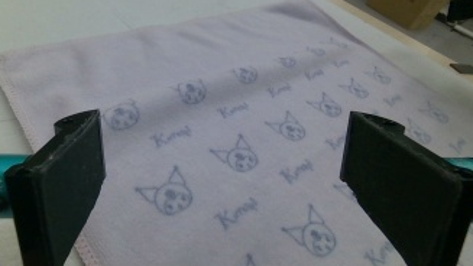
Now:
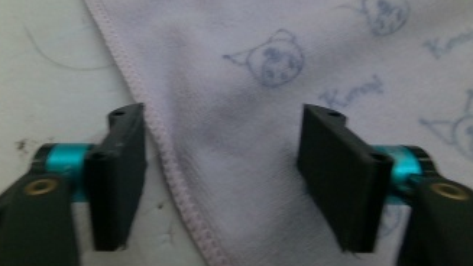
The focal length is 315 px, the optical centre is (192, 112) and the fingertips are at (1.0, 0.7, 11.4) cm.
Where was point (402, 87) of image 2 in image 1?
[202, 133]
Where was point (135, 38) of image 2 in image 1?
[31, 102]
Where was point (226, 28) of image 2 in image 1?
[95, 97]
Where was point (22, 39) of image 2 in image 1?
out of view
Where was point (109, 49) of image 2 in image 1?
[11, 108]
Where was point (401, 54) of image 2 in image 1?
[203, 114]
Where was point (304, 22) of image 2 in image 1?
[143, 95]
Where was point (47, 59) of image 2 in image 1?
out of view
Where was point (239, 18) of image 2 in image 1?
[104, 92]
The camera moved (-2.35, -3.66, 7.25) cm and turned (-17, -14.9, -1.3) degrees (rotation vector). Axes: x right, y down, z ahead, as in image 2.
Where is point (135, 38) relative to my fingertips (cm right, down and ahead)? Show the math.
In image 1: (31, 102)
Lens distortion: small
Without the rotation = (31, 102) rotated by (17, 14.9, 1.3) degrees = (120, 7)
Shift in y = 7 − 38 = -31 px
Pixels from centre = 7 − 112 = -105 px
Depth = (focal length × move down − pixels from centre × move ahead) ÷ shift = (315 × (-3.66) − (-105) × 7.25) ÷ (-31) = (-1152.9 − (-761.25)) ÷ (-31) = -391.65 ÷ (-31) = 12.6 cm
Right of the camera = (x − centre x) × depth ÷ focal length = (135 − 192) × 12.6 ÷ 315 = -2.3 cm
Down from the camera = (y − centre y) × depth ÷ focal length = (38 − 112) × 12.6 ÷ 315 = -3.0 cm
Offset = (right, down, depth) − fingertips = (-2.3, -3.0, 12.6) − (1.0, 0.7, 11.4) = (-3.3, -3.7, 1.2) cm
Between the fingers? no
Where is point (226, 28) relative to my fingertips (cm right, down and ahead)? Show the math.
In image 1: (95, 97)
Lens distortion: small
Without the rotation = (95, 97) rotated by (17, 14.9, 1.3) degrees = (179, 0)
Shift in x = 179 − 226 = -47 px
Pixels from centre = 179 − 192 = -13 px
Depth = (focal length × move right − pixels from centre × move ahead) ÷ shift = (315 × (-2.35) − (-13) × 7.25) ÷ (-47) = (-740.25 − (-94.25)) ÷ (-47) = -646 ÷ (-47) = 13.7 cm
Right of the camera = (x − centre x) × depth ÷ focal length = (226 − 192) × 13.7 ÷ 315 = 1.5 cm
Down from the camera = (y − centre y) × depth ÷ focal length = (28 − 112) × 13.7 ÷ 315 = -3.7 cm
Offset = (right, down, depth) − fingertips = (1.5, -3.7, 13.7) − (1.0, 0.7, 11.4) = (0.5, -4.4, 2.3) cm
Between the fingers? no
